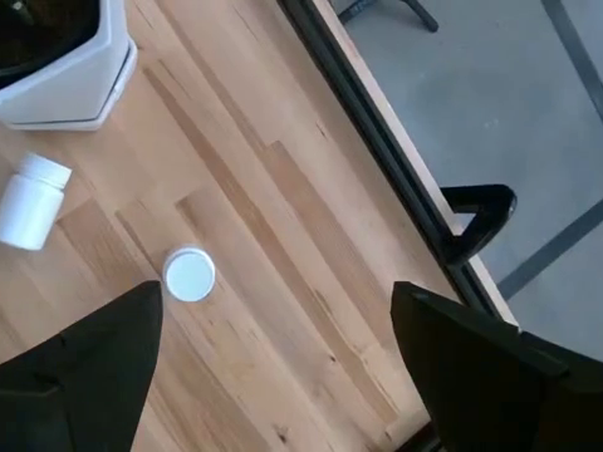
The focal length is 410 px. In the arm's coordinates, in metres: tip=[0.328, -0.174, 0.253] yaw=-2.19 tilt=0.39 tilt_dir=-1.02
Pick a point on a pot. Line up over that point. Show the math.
Pot: at (74, 87)
Going straight down, the gripper lands at: (210, 247)
Gap right in the image ≈ -0.093 m
Gap up in the image ≈ 0.107 m
Image right, in the arm's axes = (cos(yaw), sin(yaw)) = (cos(-2.19), sin(-2.19)) = (-0.580, -0.814)
Image up, in the arm's axes = (-sin(yaw), cos(yaw)) = (0.814, -0.580)
Move = gap right × image right + gap up × image up = -0.093 × (-0.580, -0.814) + 0.107 × (0.814, -0.580) = (0.141, 0.014) m
Target = tip + move = (0.328, -0.174) + (0.141, 0.014) = (0.469, -0.160) m
Distance to move = √(0.141² + 0.014²) = 0.142 m
Lined up to begin with (within 0.02 m)? 0.142 ≥ 0.02, so no
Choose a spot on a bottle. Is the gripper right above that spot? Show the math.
Bottle: at (190, 273)
Going straight down, the gripper lands at: (210, 247)
Gap right in the image ≈ -0.020 m
Gap up in the image ≈ -0.015 m
Image right, in the arm's axes = (cos(yaw), sin(yaw)) = (cos(-2.19), sin(-2.19)) = (-0.580, -0.814)
Image up, in the arm's axes = (-sin(yaw), cos(yaw)) = (0.814, -0.580)
Move = gap right × image right + gap up × image up = -0.020 × (-0.580, -0.814) + (-0.015) × (0.814, -0.580) = (-0.001, 0.025) m
Target = tip + move = (0.328, -0.174) + (-0.001, 0.025) = (0.327, -0.149) m
Distance to move = √((-0.001)² + 0.025²) = 0.025 m
Lined up (within 0.02 m)? 0.025 ≥ 0.02, so no
